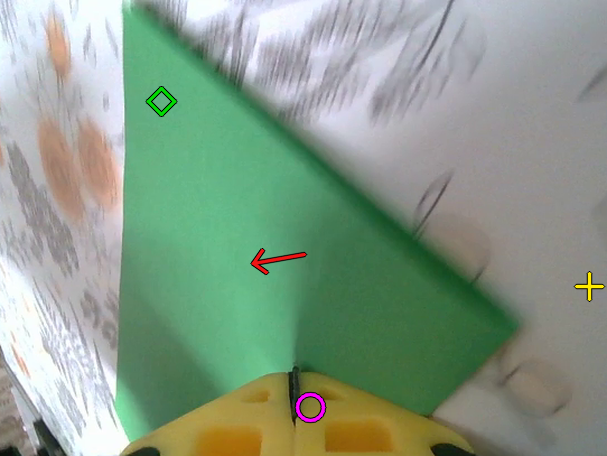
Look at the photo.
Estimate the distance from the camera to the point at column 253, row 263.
9.3 cm
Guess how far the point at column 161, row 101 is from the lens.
9.9 cm
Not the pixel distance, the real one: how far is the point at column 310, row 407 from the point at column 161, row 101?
7.2 cm
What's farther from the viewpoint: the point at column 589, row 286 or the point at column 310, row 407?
the point at column 310, row 407
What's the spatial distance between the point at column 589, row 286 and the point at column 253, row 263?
6.1 cm
